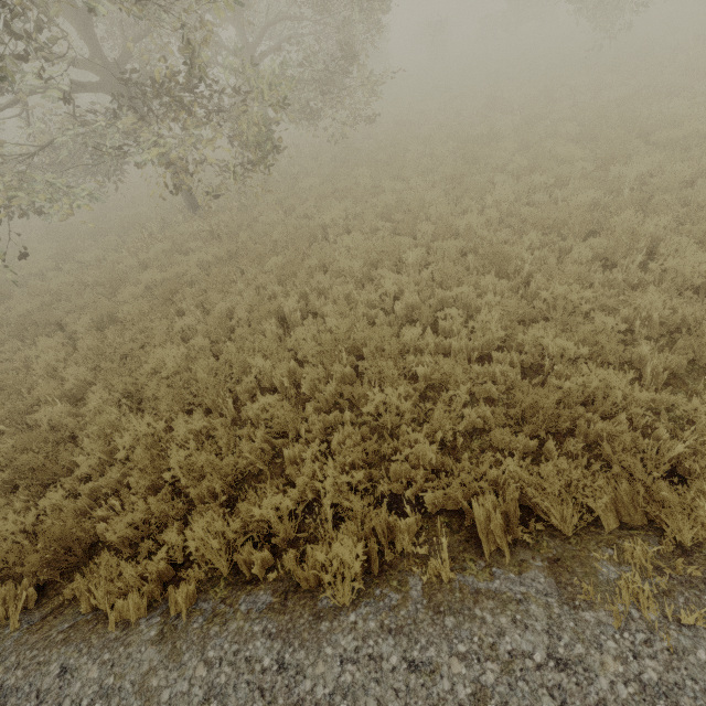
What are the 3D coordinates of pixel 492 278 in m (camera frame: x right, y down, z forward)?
(2.37, -1.26, 5.99)

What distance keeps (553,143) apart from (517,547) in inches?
442

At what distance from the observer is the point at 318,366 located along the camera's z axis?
5297mm

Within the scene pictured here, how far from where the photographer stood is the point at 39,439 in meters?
5.21

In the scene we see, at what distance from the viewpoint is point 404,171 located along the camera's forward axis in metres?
10.5

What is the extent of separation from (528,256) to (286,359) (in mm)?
4561

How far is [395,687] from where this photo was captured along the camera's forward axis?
2486mm

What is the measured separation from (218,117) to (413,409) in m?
8.05

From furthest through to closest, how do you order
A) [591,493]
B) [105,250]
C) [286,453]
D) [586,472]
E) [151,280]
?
[105,250] → [151,280] → [286,453] → [586,472] → [591,493]

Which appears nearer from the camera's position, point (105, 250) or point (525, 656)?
point (525, 656)

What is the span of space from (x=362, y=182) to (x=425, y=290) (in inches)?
217

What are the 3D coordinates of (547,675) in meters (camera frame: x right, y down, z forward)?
(1.30, 2.16, 2.36)

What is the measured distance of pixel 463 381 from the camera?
4738mm

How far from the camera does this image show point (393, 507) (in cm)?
394

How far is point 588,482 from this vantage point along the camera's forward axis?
10.5 feet

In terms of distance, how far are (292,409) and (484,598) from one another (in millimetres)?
3023

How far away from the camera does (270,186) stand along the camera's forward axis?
39.0 ft

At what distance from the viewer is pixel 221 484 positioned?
4238 mm

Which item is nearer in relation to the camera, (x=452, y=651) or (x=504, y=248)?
(x=452, y=651)

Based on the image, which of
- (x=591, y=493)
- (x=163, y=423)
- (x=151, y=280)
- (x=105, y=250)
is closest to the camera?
(x=591, y=493)

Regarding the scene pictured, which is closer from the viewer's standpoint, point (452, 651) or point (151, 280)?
point (452, 651)

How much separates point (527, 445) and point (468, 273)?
3.53 meters
